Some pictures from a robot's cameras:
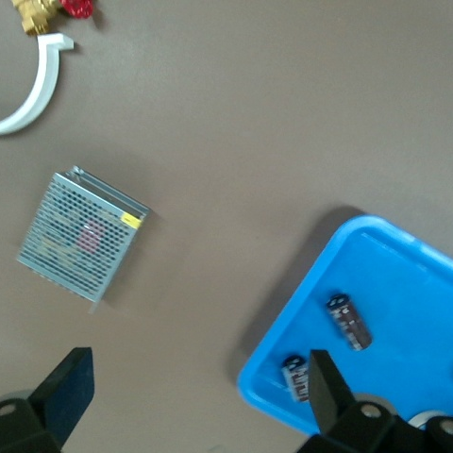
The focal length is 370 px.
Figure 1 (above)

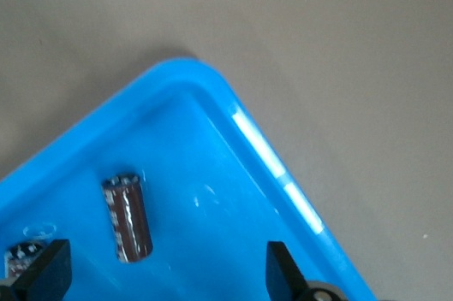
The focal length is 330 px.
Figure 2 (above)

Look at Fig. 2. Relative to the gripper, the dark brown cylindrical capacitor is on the left.
